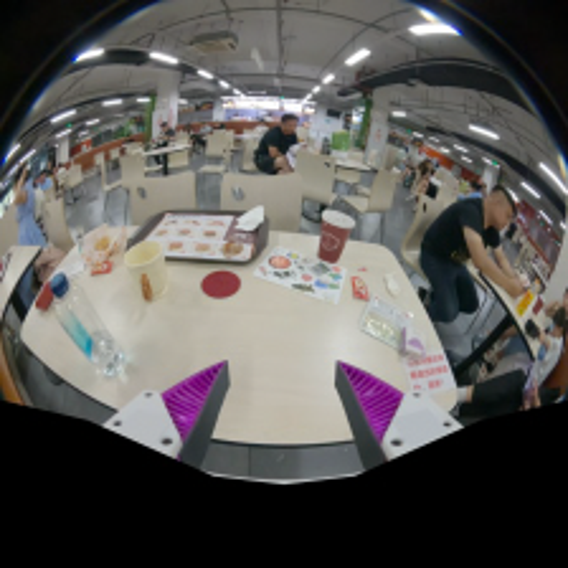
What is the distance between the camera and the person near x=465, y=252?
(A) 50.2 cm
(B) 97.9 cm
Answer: (B)
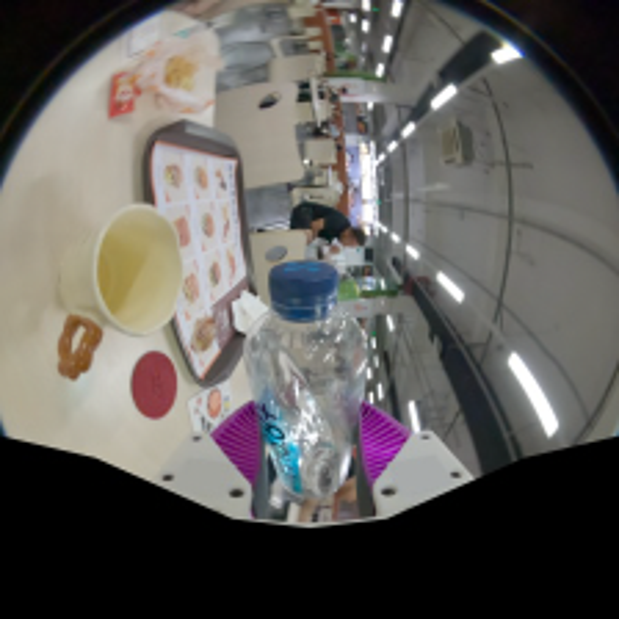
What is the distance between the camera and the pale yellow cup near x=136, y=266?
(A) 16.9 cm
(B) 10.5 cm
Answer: (A)
